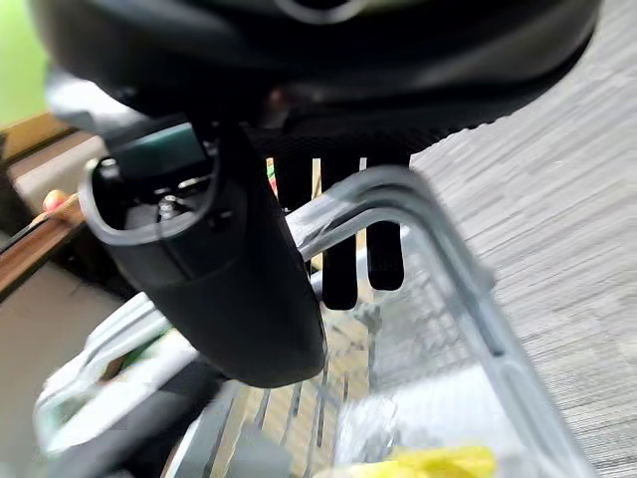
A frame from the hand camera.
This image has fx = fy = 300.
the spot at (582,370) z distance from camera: 0.672m.
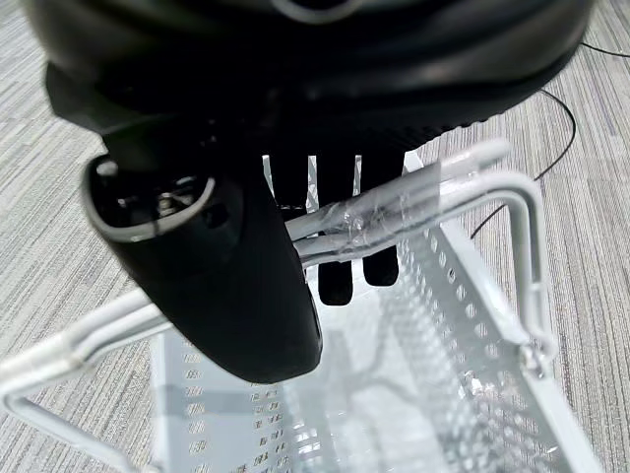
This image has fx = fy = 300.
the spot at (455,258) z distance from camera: 0.232m.
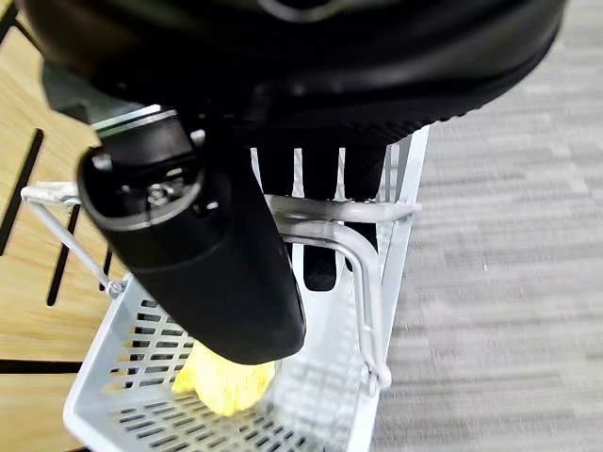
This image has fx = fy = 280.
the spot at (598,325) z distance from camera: 0.546m.
